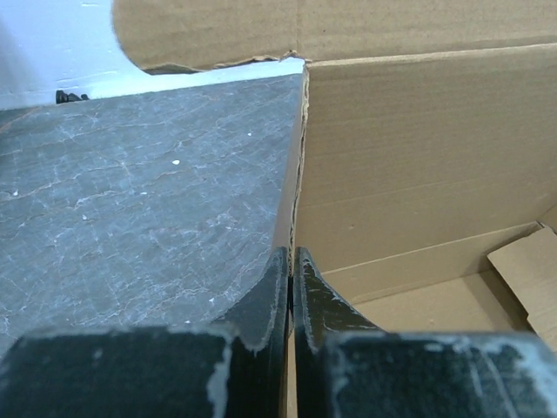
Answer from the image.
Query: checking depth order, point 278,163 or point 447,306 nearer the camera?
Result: point 447,306
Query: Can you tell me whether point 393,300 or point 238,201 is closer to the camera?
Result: point 393,300
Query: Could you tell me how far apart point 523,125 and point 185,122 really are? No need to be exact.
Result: 0.39 m
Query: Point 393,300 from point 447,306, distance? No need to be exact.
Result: 0.05 m
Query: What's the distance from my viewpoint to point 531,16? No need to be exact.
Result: 0.13 m
